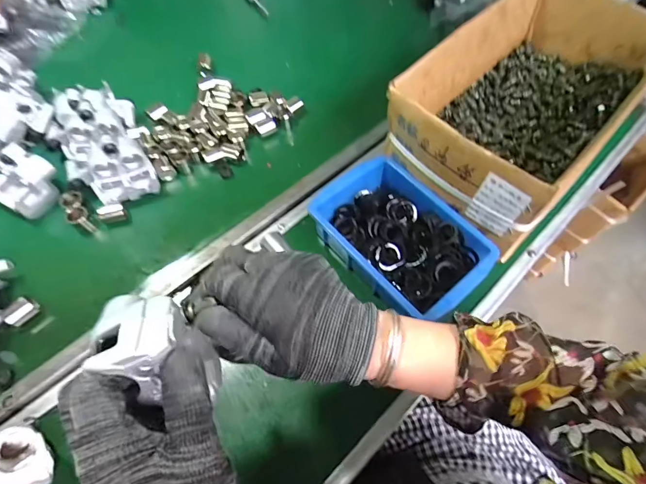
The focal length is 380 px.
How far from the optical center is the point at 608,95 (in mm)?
534

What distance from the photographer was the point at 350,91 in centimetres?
61.9

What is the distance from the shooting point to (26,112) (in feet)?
1.763

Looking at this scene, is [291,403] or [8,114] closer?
[291,403]

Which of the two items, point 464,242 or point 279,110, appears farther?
point 279,110

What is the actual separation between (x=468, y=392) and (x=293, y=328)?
141 mm

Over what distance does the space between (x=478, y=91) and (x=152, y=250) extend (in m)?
0.559

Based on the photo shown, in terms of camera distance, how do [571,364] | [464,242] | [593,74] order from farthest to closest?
[593,74], [464,242], [571,364]

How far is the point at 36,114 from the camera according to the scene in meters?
0.542

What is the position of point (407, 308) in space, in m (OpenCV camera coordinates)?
(0.092, 0.071, 0.398)

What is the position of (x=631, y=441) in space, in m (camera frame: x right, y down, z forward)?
(0.184, 0.119, 0.210)

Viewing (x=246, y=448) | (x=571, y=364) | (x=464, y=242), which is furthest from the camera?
(x=464, y=242)

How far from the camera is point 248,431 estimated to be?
39.4 cm

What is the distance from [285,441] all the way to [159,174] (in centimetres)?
38.5

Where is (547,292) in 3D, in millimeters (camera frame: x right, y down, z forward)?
(774, 173, 1237)

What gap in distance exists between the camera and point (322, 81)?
64.2 cm

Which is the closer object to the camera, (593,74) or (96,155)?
(96,155)

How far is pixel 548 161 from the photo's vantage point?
50.6 centimetres

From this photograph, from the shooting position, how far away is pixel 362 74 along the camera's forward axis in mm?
642

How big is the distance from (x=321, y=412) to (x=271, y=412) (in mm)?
52

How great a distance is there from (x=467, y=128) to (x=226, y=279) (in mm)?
467

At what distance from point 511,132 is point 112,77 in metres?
0.651

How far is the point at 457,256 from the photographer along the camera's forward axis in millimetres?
451
